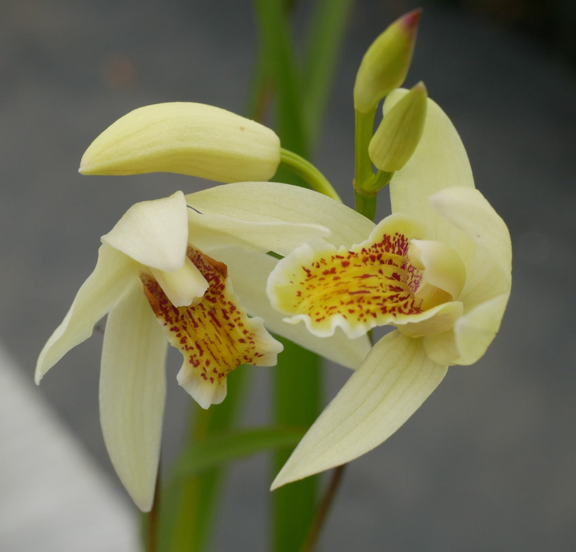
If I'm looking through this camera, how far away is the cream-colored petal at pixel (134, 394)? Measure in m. 0.145
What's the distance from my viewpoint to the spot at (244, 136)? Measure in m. 0.132
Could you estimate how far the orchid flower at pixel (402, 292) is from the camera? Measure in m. 0.138
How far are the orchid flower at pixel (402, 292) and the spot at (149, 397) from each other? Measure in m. 0.039
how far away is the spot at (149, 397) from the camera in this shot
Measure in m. 0.146
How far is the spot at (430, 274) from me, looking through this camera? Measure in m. 0.134
